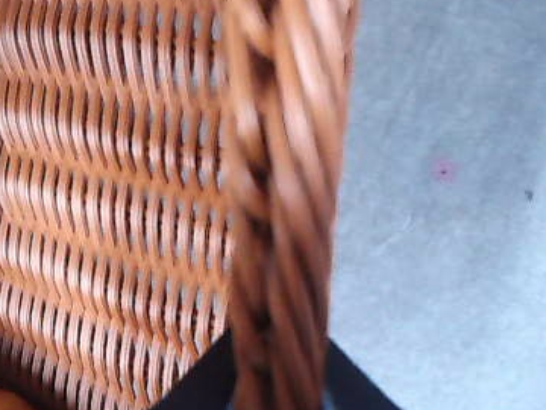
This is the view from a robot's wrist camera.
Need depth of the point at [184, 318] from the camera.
About 18.6 centimetres.
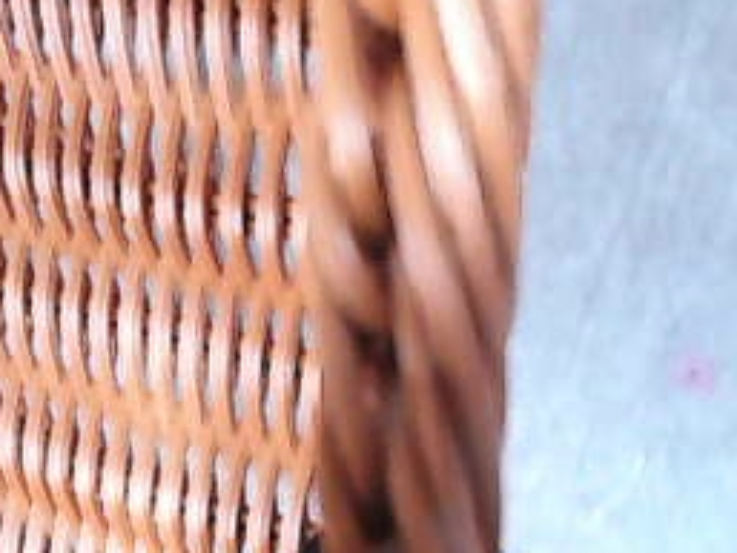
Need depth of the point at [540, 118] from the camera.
About 32.4 centimetres.
